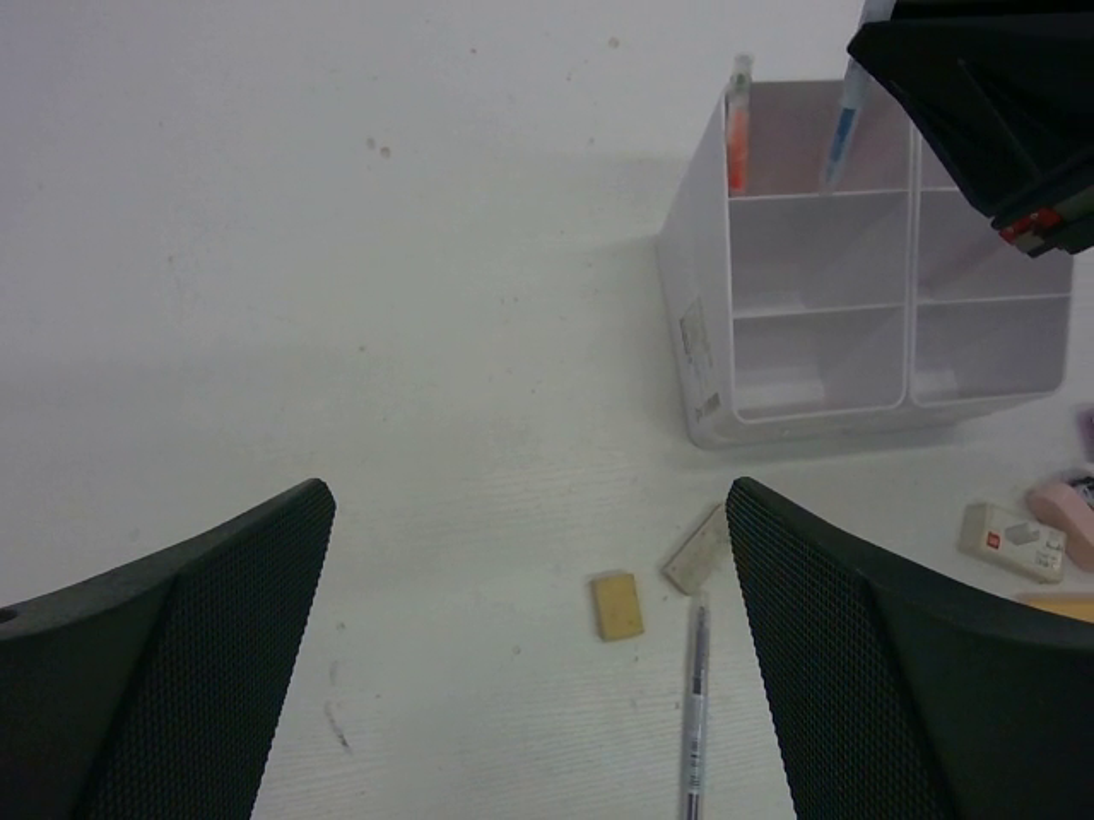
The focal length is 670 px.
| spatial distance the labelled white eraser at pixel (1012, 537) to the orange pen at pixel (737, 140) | 28.2 centimeters |
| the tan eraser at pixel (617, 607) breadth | 2.5 centimeters |
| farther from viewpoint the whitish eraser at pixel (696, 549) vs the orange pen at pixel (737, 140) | The whitish eraser |
